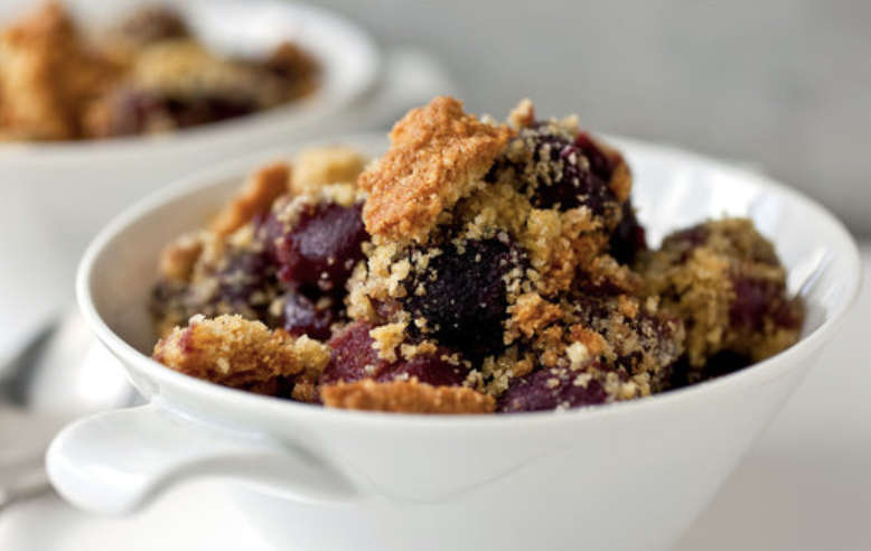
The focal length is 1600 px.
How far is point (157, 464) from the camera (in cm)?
25.3
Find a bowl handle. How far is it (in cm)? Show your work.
Position in the image: (176, 457)
Endpoints: (48, 455), (355, 484)
Apparent span = sqrt((355 - 48)^2 + (484 - 455)^2) = 308 px
Real span: about 5.0 cm
Distance from the camera = focal length * real span / apparent span = 1600 * 5.0 / 308 = 26.0 cm
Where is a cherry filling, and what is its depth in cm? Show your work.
Position in the image: (381, 370)
Endpoints: (331, 354), (468, 373)
Apparent span = sqrt((468 - 331)^2 + (373 - 354)^2) = 138 px
Real span: about 2.5 cm
Distance from the camera = focal length * real span / apparent span = 1600 * 2.5 / 138 = 29.0 cm
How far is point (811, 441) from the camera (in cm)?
34.9
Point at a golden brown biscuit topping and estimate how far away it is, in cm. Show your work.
Position in the image: (428, 168)
Endpoints: (368, 230), (476, 119)
Apparent span = sqrt((476 - 368)^2 + (230 - 119)^2) = 155 px
Real span: about 2.9 cm
Distance from the camera = focal length * real span / apparent span = 1600 * 2.9 / 155 = 29.9 cm
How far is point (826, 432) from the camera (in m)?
0.35
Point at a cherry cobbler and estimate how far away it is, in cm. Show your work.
Position in the image: (466, 277)
Endpoints: (161, 277), (784, 281)
Apparent span = sqrt((784 - 161)^2 + (281 - 277)^2) = 623 px
Real span: about 11.6 cm
Distance from the camera = focal length * real span / apparent span = 1600 * 11.6 / 623 = 29.8 cm
